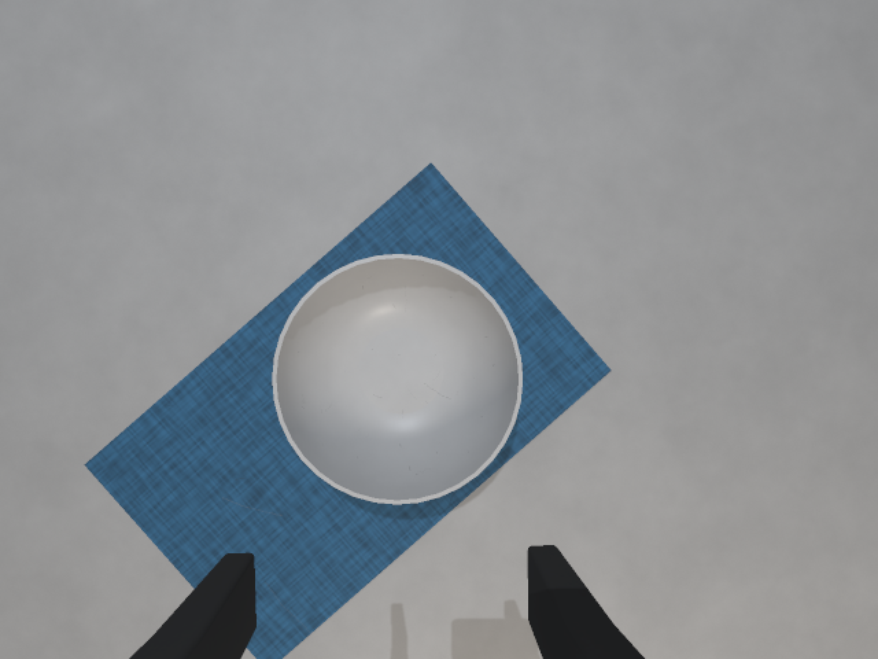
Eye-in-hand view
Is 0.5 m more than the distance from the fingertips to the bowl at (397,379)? Yes
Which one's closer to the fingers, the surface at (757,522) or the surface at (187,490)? The surface at (187,490)
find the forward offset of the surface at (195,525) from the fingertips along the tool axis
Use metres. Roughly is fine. 0.27 m
